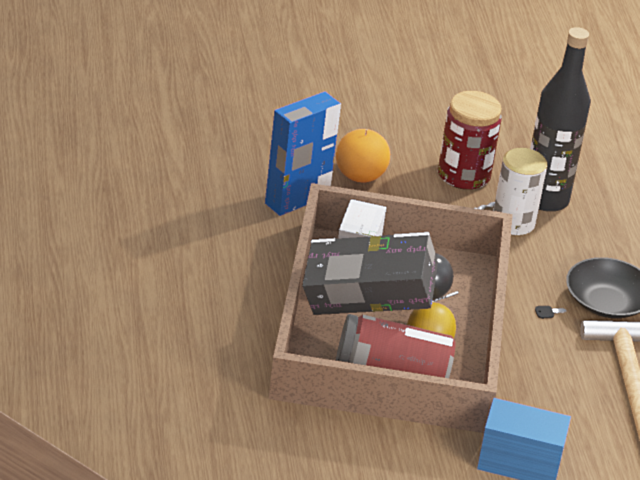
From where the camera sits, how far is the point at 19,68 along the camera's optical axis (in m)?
3.50

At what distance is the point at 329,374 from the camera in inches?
113.89

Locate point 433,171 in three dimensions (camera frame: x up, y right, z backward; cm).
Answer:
(10.7, 17.7, -338.6)

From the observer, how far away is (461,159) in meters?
3.32

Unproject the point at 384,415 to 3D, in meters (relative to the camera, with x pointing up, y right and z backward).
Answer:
(-0.237, 0.087, -2.925)

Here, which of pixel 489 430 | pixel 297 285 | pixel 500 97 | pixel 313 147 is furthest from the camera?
pixel 500 97

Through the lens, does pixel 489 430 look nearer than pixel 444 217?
Yes

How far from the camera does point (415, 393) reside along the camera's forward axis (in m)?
2.89

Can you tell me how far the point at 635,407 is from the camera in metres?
2.96

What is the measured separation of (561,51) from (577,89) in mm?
497

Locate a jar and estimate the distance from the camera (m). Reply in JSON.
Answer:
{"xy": [470, 140], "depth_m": 3.292}

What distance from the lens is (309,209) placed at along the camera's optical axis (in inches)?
124.09

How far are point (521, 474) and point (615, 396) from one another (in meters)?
0.23

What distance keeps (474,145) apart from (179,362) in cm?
62.0

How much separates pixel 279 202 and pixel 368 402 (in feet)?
1.46

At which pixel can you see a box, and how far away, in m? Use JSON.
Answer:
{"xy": [370, 274], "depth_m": 2.955}

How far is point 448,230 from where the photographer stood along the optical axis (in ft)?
10.53

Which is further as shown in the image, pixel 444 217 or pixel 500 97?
pixel 500 97

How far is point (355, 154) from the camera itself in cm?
329.4
